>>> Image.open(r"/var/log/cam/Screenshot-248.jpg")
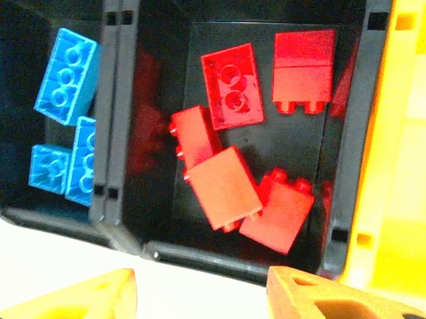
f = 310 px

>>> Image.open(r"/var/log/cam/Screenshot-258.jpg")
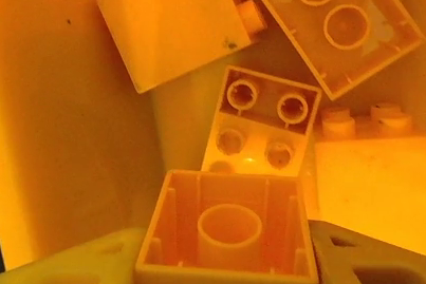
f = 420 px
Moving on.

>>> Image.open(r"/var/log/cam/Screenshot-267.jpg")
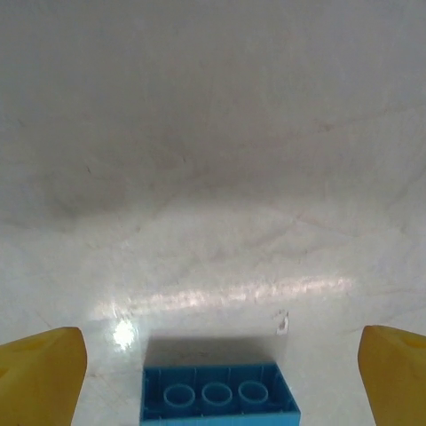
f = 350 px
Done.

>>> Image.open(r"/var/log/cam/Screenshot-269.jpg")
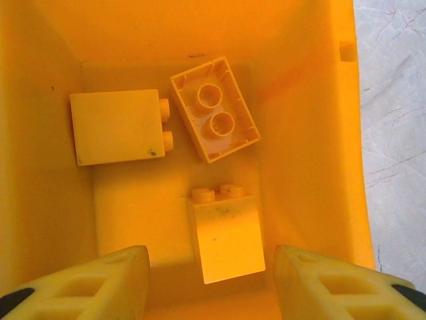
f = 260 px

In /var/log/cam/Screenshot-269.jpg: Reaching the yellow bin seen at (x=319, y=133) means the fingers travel 1.8 in to the right, 1.3 in up and 1.4 in forward.
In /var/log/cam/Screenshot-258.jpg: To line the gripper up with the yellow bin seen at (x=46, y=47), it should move 1.8 in to the left and 1.4 in up.
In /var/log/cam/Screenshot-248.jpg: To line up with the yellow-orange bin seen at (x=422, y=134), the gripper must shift right.
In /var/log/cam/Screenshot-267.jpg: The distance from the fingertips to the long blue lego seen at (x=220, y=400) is 2.8 in.
